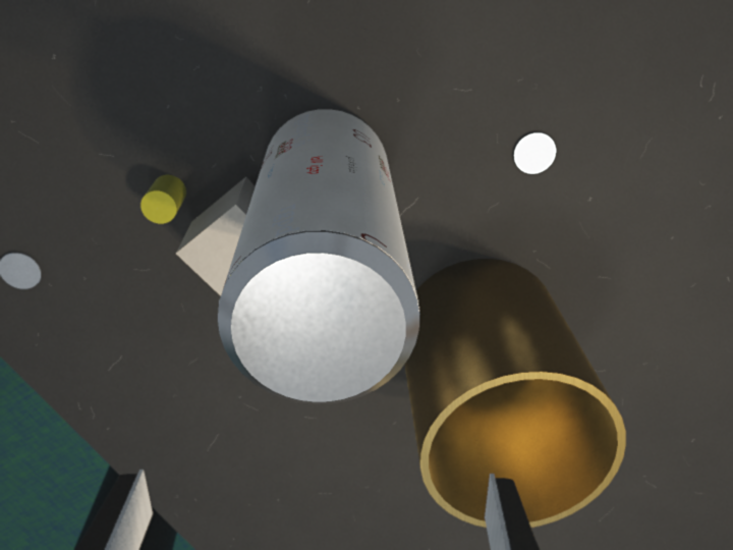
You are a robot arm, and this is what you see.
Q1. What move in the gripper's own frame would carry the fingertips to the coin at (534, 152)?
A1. 8 cm to the right / 1 cm up / 19 cm forward

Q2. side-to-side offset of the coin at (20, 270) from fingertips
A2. 15 cm to the left

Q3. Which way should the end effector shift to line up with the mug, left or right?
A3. Right

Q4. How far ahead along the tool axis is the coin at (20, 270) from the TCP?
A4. ~18 cm

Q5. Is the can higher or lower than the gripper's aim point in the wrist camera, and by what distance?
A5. 2 cm up

